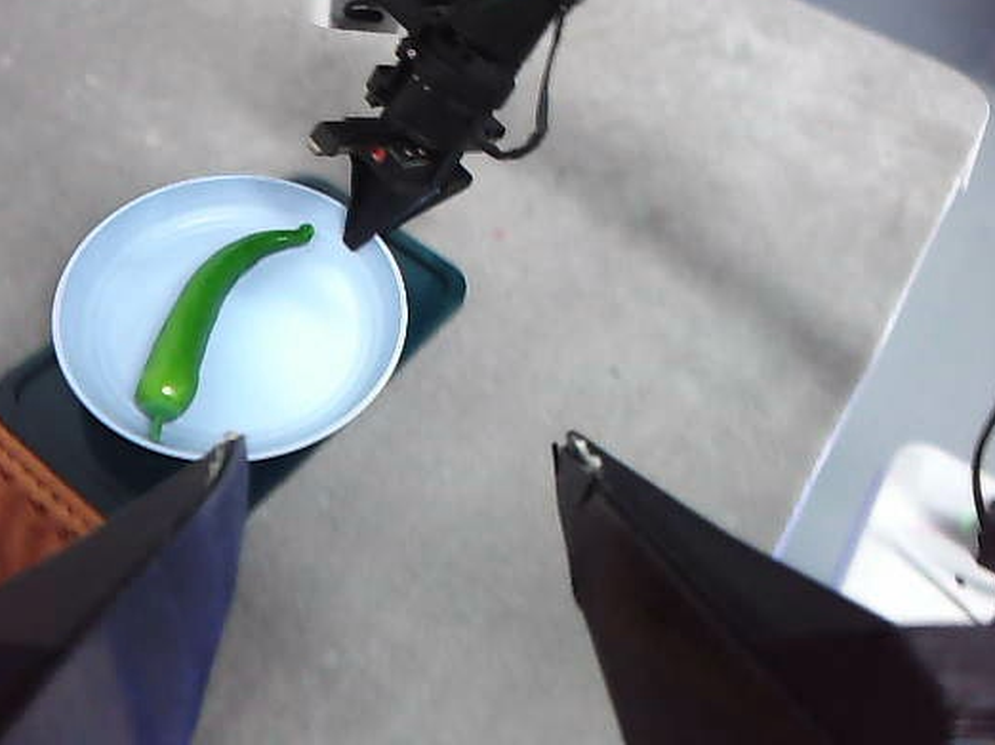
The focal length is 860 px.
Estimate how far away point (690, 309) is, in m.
0.59
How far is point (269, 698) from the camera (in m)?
0.41
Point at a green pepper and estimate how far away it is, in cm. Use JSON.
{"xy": [168, 383], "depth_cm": 47.4}
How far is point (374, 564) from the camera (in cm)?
46.0
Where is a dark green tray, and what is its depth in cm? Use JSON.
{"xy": [109, 469], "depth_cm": 47.5}
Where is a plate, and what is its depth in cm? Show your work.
Position in the image: (307, 334)
Edges: (52, 317), (406, 317)
Size in the image = 406 - 52 = 354 px
Actual size: about 20.7 cm
Distance = focal length * actual size / size in the image = 860 * 20.7 / 354 = 50.3 cm
